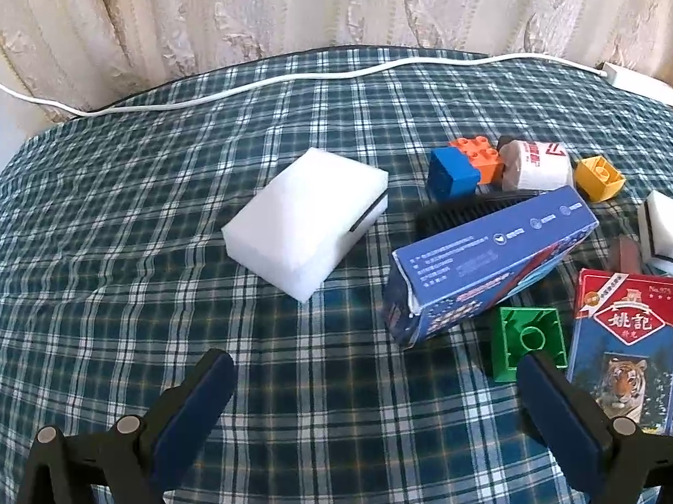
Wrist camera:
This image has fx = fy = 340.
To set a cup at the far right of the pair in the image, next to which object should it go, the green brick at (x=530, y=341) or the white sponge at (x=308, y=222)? the green brick
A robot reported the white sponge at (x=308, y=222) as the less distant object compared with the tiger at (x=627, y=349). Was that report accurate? no
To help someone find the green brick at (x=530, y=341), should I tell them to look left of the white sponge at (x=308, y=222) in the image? no
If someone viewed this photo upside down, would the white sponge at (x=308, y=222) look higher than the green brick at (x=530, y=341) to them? no
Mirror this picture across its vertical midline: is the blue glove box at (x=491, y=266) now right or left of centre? left
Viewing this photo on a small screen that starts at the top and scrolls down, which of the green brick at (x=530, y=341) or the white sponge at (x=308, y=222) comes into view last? the green brick
